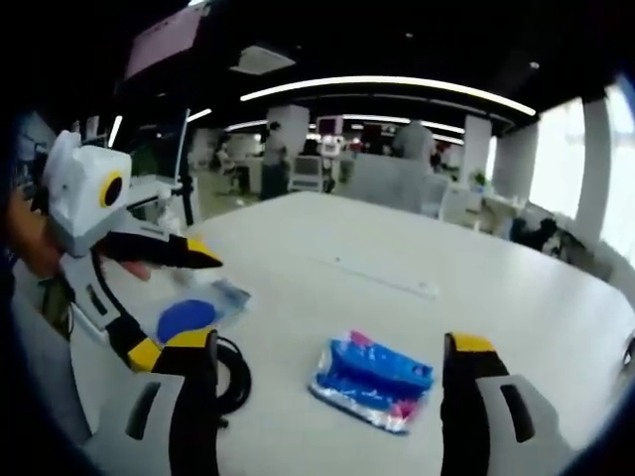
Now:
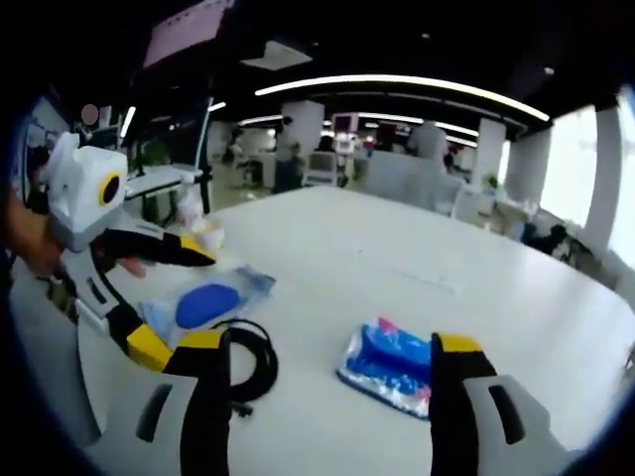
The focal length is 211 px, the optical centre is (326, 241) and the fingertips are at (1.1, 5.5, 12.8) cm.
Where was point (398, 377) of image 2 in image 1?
[369, 392]
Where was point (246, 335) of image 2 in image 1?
[221, 350]
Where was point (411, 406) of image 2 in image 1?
[382, 420]
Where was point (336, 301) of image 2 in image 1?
[311, 314]
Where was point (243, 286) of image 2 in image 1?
[219, 300]
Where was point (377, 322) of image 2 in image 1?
[349, 336]
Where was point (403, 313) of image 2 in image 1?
[381, 324]
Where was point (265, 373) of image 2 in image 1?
[239, 388]
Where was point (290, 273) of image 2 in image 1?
[266, 285]
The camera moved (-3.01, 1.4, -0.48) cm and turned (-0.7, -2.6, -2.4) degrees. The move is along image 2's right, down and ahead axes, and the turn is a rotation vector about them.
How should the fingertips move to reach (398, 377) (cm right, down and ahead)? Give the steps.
Match in image 1: (369, 392)
Lens distortion: too large to triangulate
Depth by eye ≈ 19.1 cm
Right of the camera ≈ 8.0 cm
Down from the camera ≈ 15.4 cm
Offset = (right, down, depth) - fingertips = (8.0, 15.4, 19.1) - (1.1, 5.5, 12.8) = (6.9, 9.9, 6.3) cm
Between the fingers? no
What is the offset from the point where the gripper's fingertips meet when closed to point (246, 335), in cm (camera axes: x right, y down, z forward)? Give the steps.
Match in image 1: (221, 350)
Lens distortion: too large to triangulate
Depth by eye ≈ 23.4 cm
Right of the camera ≈ -10.2 cm
Down from the camera ≈ 12.0 cm
Offset = (right, down, depth) - fingertips = (-10.2, 12.0, 23.4) - (1.1, 5.5, 12.8) = (-11.3, 6.5, 10.6) cm
Between the fingers? no
